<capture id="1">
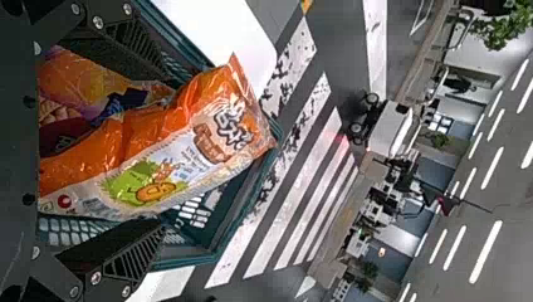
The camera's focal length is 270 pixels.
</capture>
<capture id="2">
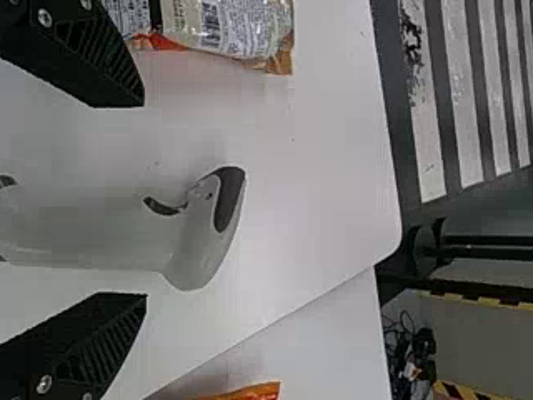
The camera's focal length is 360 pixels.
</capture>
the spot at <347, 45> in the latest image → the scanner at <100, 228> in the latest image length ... 0.40 m
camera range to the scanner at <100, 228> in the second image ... 0.24 m
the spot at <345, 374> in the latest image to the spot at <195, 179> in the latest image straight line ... 0.36 m
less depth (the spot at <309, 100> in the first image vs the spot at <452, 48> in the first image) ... the spot at <309, 100> in the first image
